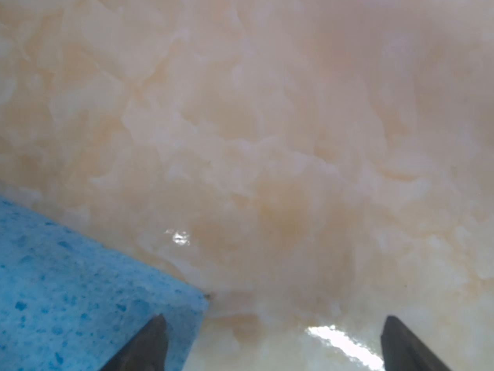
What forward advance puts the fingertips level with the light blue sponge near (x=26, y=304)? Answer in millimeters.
8mm

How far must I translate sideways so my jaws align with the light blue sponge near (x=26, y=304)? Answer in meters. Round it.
0.09m left

